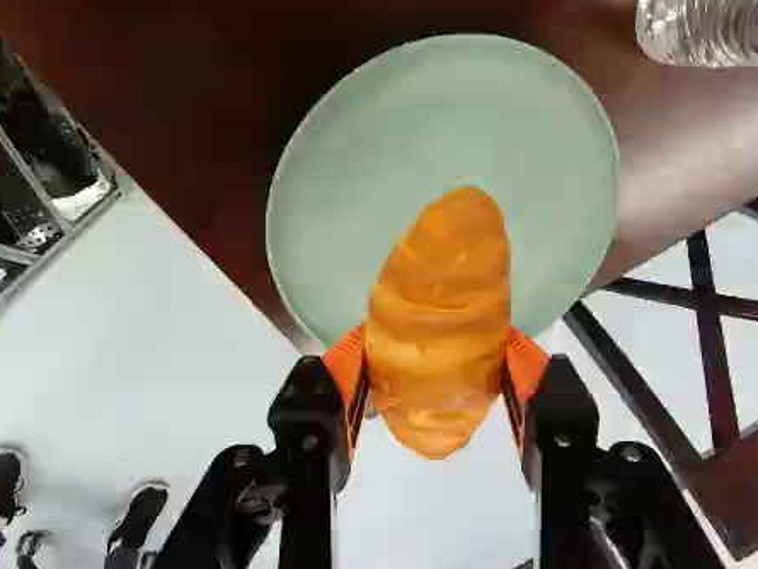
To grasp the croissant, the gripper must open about 5.7 centimeters.
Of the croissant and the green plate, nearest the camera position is the croissant.
